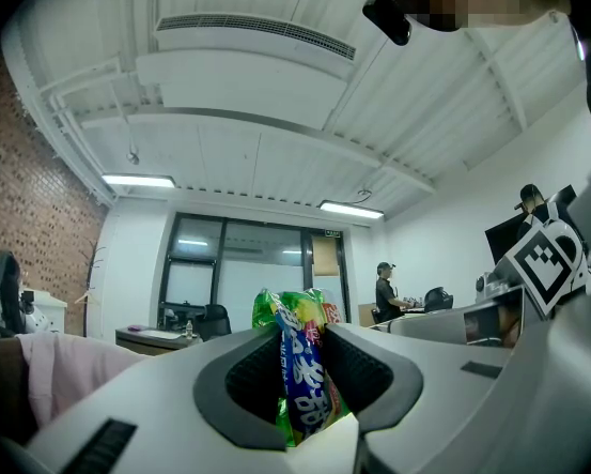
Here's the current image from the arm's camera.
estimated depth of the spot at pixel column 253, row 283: 2.98 meters.
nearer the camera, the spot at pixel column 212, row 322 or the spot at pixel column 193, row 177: The spot at pixel column 212, row 322.
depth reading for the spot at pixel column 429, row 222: 2.71 meters.
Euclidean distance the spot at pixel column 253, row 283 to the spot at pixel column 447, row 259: 3.72 meters.
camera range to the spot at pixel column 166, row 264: 2.49 meters.
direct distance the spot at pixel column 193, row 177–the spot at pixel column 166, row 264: 1.60 meters.
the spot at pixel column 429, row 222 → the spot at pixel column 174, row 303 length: 5.06 meters.
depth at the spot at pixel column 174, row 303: 2.33 meters.
